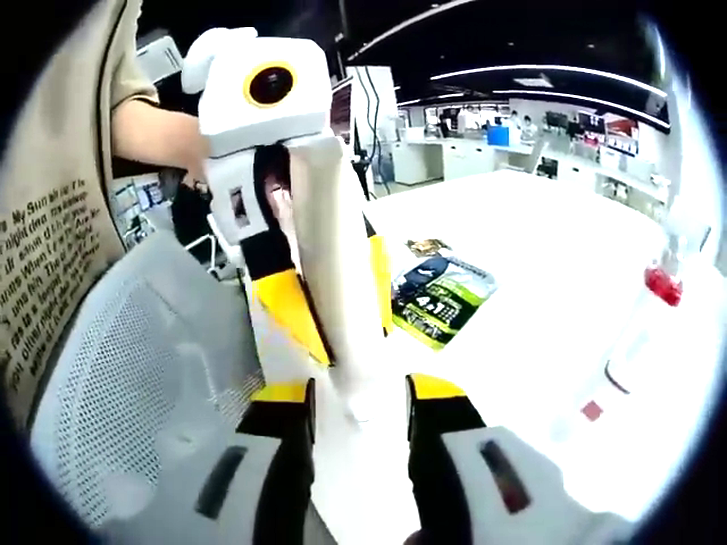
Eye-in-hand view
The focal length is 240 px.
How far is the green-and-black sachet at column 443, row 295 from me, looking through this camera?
10.9 in
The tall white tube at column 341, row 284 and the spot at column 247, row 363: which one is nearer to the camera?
The tall white tube at column 341, row 284
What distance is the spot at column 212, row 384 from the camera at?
7.4 in
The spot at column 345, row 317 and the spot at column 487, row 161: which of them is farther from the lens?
The spot at column 487, row 161
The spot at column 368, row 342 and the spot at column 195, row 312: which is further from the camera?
The spot at column 195, row 312
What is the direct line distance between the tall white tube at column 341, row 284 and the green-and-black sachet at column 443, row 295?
8.6 in
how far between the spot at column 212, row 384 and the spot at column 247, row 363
2.0 in
